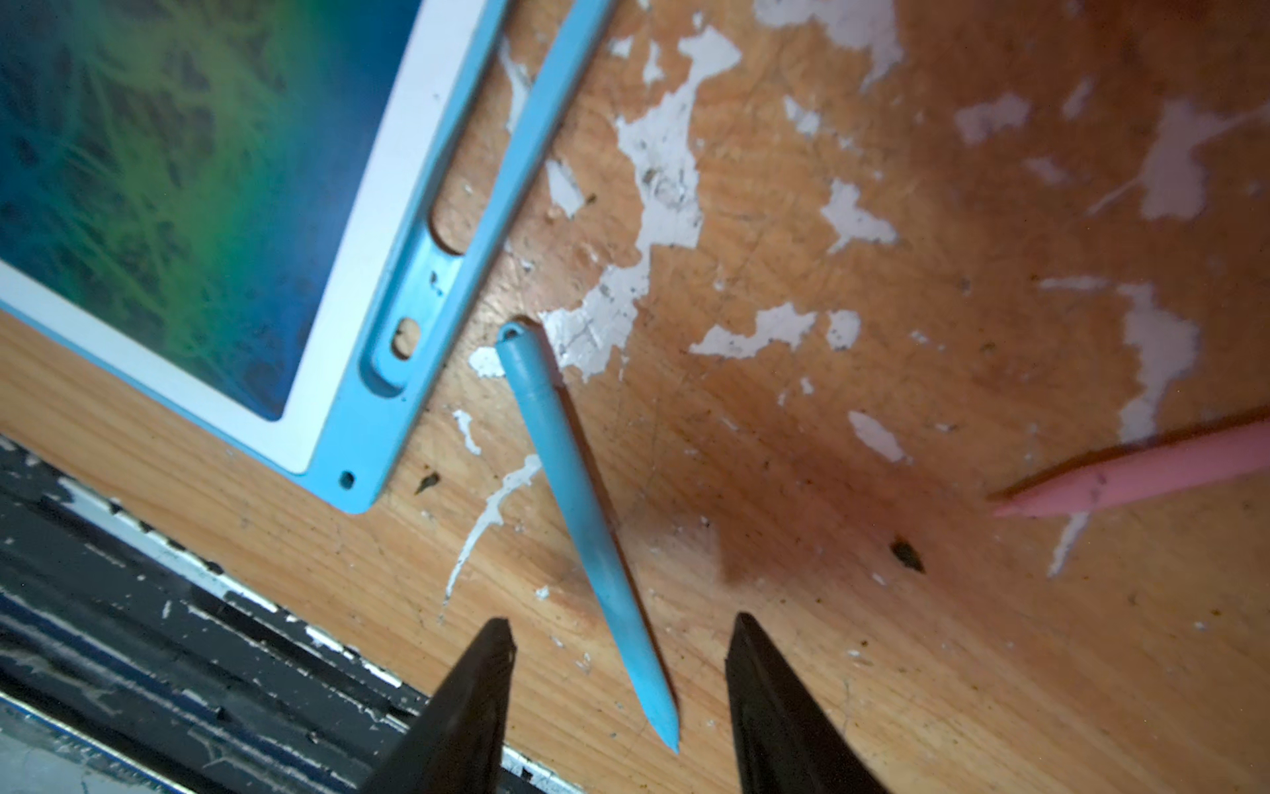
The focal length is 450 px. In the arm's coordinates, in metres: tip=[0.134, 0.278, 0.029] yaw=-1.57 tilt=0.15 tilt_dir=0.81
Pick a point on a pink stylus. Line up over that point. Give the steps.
Pink stylus: pixel (1122, 489)
Going straight down, the gripper lands at: (631, 598)
Error right in the image ≈ 0.095 m
Error up in the image ≈ 0.034 m
Image right, in the arm's axes = (cos(yaw), sin(yaw)) = (cos(-1.57), sin(-1.57)) = (0.001, -1.000)
Image up, in the arm's axes = (-sin(yaw), cos(yaw)) = (1.000, 0.001)
Move = error right · image right + error up · image up = 0.095 · (0.001, -1.000) + 0.034 · (1.000, 0.001) = (0.034, -0.095) m
Target = tip + move = (0.134, 0.278) + (0.034, -0.095) = (0.168, 0.183) m
Distance to move = √(0.034² + (-0.095)²) = 0.101 m
Lined up to begin with (within 0.02 m)? 0.101 ≥ 0.02, so no
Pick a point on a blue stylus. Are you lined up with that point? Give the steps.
Blue stylus: pixel (522, 354)
Going straight down, the gripper lands at: (631, 598)
Error right in the image ≈ -0.022 m
Error up in the image ≈ 0.055 m
Image right, in the arm's axes = (cos(yaw), sin(yaw)) = (cos(-1.57), sin(-1.57)) = (0.001, -1.000)
Image up, in the arm's axes = (-sin(yaw), cos(yaw)) = (1.000, 0.001)
Move = error right · image right + error up · image up = -0.022 · (0.001, -1.000) + 0.055 · (1.000, 0.001) = (0.055, 0.022) m
Target = tip + move = (0.134, 0.278) + (0.055, 0.022) = (0.189, 0.300) m
Distance to move = √(0.055² + 0.022²) = 0.059 m
Lined up (within 0.02 m)? 0.059 ≥ 0.02, so no
